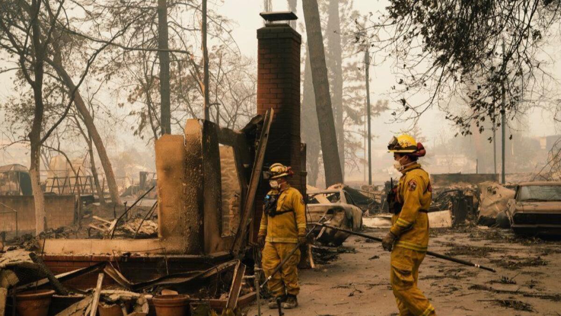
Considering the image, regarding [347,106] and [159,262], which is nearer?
[159,262]

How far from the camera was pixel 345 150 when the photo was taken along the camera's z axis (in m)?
73.5

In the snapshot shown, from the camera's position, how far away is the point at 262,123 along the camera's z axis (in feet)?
38.5

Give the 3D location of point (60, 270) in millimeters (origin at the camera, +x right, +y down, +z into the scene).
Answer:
(-3211, 1638, 9539)

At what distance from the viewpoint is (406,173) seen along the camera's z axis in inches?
261

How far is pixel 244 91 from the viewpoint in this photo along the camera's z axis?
58125mm

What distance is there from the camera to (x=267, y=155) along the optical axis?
1212 centimetres

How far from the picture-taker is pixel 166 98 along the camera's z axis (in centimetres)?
2966

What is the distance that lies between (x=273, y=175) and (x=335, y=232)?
6318 millimetres

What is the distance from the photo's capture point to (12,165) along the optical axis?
47.1 meters

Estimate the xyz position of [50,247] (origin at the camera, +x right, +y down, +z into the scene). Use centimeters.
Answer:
(-347, 135, 985)

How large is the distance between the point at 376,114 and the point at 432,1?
204ft

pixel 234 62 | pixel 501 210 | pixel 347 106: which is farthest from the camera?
pixel 347 106

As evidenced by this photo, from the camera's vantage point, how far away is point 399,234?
6457mm

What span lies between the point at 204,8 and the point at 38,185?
29.0 ft

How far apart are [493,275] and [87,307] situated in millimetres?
7306

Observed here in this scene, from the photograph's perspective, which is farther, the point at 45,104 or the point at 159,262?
the point at 45,104

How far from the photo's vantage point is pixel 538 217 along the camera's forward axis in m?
18.0

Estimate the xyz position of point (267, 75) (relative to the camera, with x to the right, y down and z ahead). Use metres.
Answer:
(-0.25, -1.57, 12.39)

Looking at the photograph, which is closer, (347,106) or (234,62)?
(234,62)

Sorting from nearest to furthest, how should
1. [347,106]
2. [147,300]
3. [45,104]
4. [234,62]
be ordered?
[147,300] → [45,104] → [234,62] → [347,106]

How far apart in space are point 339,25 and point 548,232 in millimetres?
58257

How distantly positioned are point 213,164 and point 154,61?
21.6 metres
